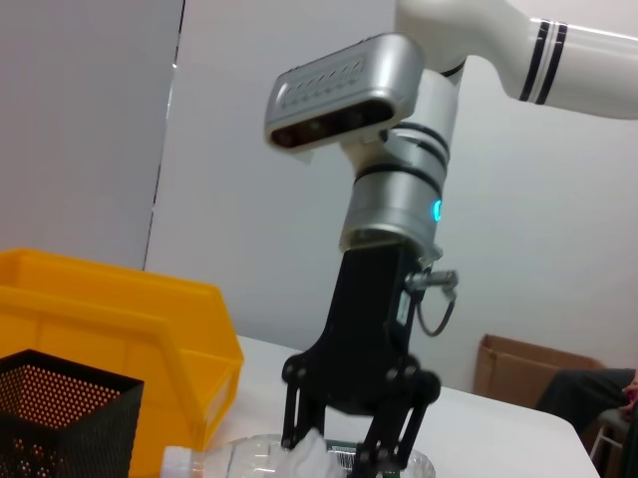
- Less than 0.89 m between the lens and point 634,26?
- no
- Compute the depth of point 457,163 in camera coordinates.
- Its depth is about 2.23 m.
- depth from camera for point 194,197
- About 0.88 m from the camera.
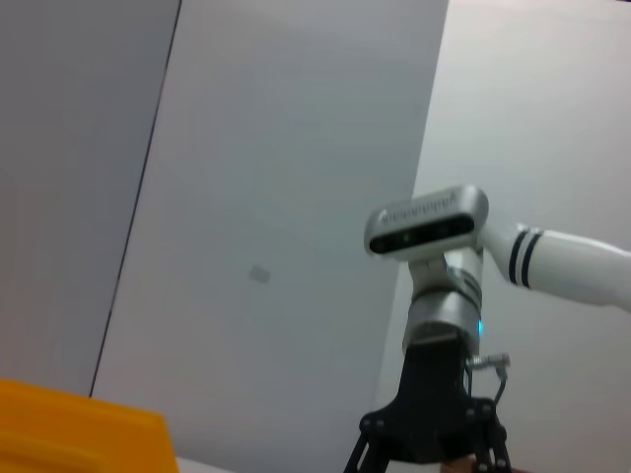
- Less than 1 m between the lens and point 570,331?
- no
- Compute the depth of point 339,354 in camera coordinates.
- Its depth is about 0.87 m.
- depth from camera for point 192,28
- About 0.91 m from the camera.
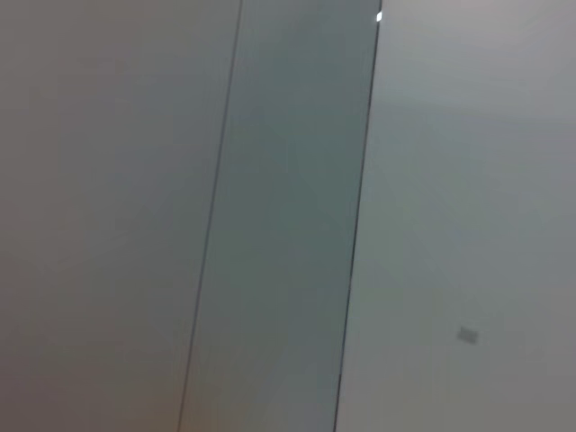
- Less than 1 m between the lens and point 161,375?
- yes
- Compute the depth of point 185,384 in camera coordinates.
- Its depth is about 0.60 m.
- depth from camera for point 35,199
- About 0.43 m from the camera.
